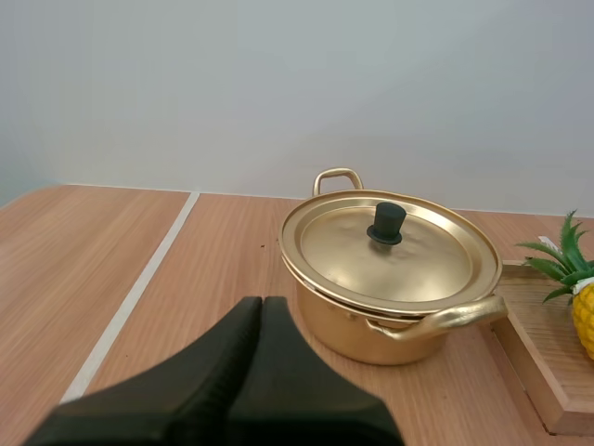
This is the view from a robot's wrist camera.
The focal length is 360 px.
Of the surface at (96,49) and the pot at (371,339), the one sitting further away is the surface at (96,49).
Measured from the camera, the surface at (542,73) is four hundred seven millimetres away.
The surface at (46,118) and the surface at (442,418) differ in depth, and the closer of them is the surface at (442,418).
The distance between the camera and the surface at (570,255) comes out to three hundred five millimetres.
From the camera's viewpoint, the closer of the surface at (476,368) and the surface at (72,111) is the surface at (476,368).
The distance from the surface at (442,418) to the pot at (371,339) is sixty-nine millimetres.
